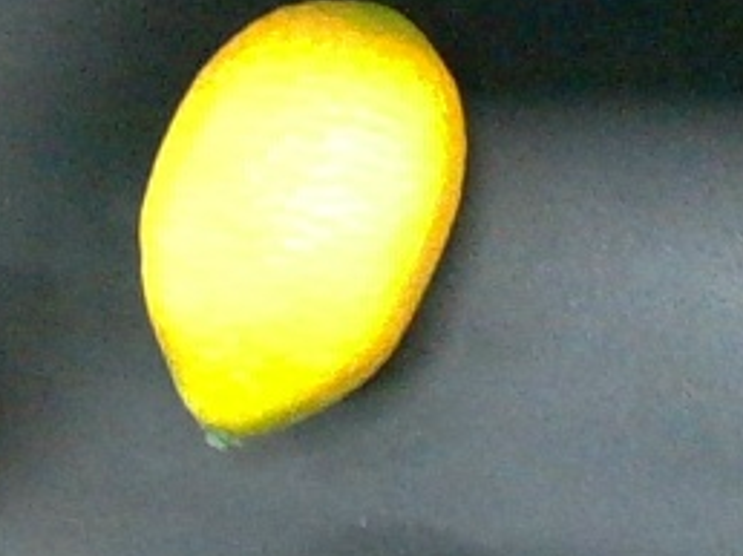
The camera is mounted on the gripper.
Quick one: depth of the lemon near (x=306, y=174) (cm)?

It's about 19.9 cm away.

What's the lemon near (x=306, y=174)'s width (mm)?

It's about 55 mm across.

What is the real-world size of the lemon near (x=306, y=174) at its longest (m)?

That's around 0.083 m.

